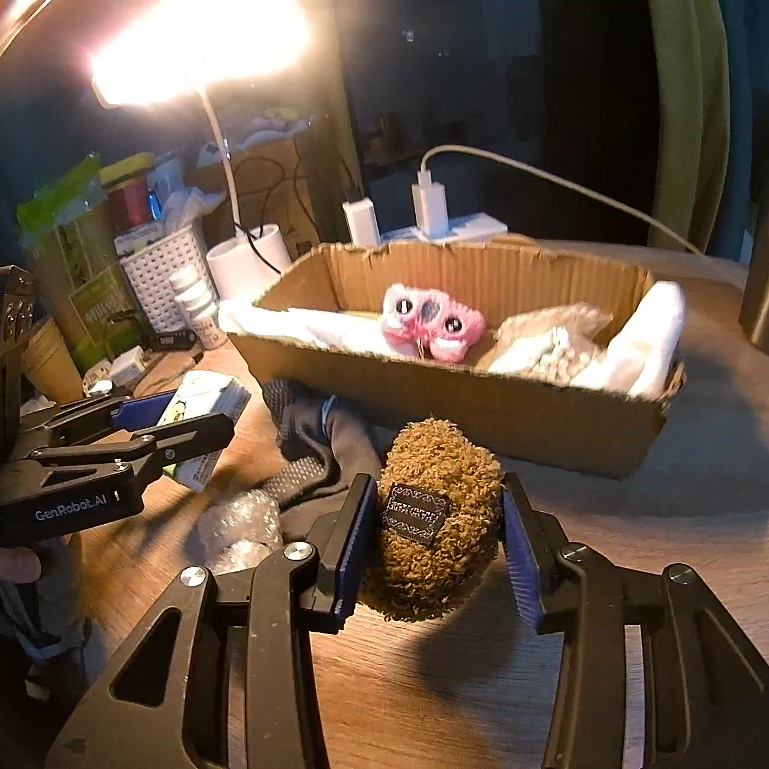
- front-most of the pink plush at (x=432, y=319), the cardboard box at (x=569, y=428): The cardboard box.
- true length of the pink plush at (x=432, y=319): 7.2 centimetres.
- Euclidean the brown plush at (x=412, y=580)–the pink plush at (x=432, y=319): 18.8 centimetres.
